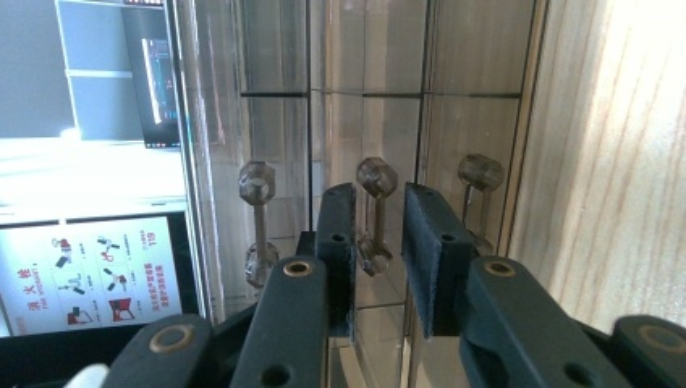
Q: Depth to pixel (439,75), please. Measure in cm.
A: 9.2 centimeters or so.
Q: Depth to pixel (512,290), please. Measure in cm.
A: 6.4 centimeters or so.
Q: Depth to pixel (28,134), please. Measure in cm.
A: 148.6 centimeters or so.
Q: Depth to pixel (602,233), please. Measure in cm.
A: 9.5 centimeters or so.
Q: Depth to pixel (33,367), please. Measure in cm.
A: 123.4 centimeters or so.
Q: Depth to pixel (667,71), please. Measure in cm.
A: 7.7 centimeters or so.
